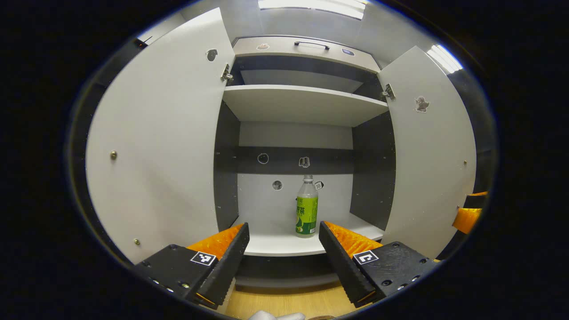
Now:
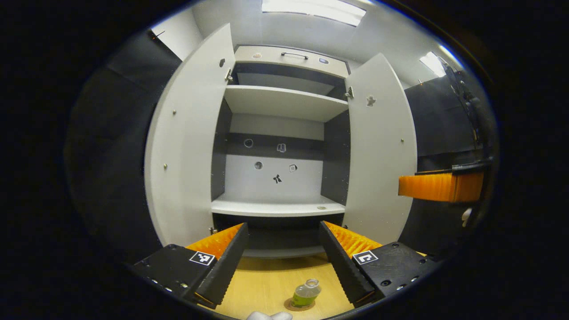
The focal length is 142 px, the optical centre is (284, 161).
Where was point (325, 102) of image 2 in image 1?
[355, 102]
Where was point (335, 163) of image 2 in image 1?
[369, 176]
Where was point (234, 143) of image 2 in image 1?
[245, 159]
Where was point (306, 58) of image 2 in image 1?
[326, 47]
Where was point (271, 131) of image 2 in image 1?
[290, 141]
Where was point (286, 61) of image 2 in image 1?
[302, 51]
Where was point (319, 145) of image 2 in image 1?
[348, 155]
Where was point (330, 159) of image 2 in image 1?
[362, 171]
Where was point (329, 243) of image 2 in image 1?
on the gripper
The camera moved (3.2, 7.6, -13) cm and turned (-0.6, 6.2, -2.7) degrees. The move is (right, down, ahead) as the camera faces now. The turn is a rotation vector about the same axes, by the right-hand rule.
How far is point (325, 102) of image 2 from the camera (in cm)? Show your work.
Same point in image 1: (355, 102)
Lens distortion: too large to triangulate
Estimated depth ≈ 49.2 cm
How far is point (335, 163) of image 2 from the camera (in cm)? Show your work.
Same point in image 1: (369, 176)
Lens distortion: too large to triangulate
Estimated depth ≈ 59.9 cm
